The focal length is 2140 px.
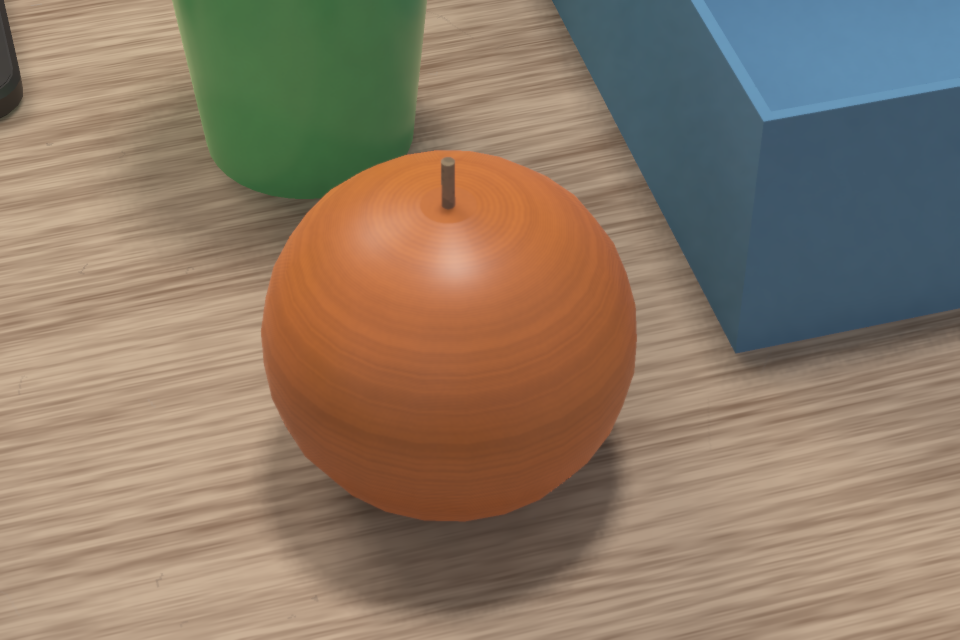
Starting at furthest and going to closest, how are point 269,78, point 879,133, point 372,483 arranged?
point 269,78 → point 879,133 → point 372,483

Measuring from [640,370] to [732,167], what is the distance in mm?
48

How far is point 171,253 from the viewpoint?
475mm

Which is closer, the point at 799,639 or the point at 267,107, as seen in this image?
the point at 799,639

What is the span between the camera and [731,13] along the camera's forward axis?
1.755 feet

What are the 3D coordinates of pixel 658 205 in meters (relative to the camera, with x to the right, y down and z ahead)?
(0.041, -0.026, 0.487)

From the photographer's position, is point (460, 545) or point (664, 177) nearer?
point (460, 545)

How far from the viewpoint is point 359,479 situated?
0.392 m

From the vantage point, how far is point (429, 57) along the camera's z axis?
0.527 meters

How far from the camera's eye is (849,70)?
0.518 m

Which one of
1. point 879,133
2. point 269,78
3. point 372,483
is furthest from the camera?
point 269,78

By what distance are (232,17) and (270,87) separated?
0.020m

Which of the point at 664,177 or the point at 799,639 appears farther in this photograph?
the point at 664,177

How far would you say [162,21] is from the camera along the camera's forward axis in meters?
0.537

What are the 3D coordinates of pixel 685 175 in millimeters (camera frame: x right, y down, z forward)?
(44, -31, 463)

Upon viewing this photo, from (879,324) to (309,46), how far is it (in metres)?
0.135

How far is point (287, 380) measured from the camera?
1.284 feet

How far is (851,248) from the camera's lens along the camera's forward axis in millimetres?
441

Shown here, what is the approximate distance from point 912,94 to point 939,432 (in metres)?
0.071

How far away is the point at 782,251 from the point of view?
43.5 cm

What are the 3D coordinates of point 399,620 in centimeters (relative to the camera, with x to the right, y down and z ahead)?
(-1.5, 5.6, 40.2)

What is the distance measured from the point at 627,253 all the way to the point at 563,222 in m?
0.086
